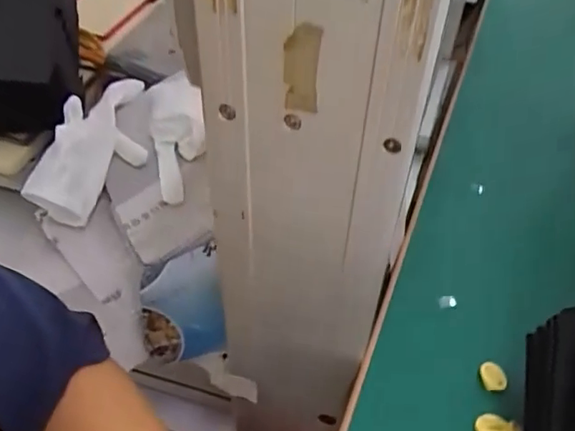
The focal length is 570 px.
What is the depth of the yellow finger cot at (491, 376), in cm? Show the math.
Endpoints: (492, 361), (492, 392)
True size: about 2.1 cm
Apparent size = 392 - 361 = 31 px
Depth = focal length * true size / apparent size = 570 * 2.1 / 31 = 38.6 cm
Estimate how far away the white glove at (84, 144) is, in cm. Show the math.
Endpoints: (132, 79), (59, 224)
True size: about 14.8 cm
Apparent size = sqrt((132 - 59)^2 + (224 - 79)^2) = 162 px
Depth = focal length * true size / apparent size = 570 * 14.8 / 162 = 52.1 cm
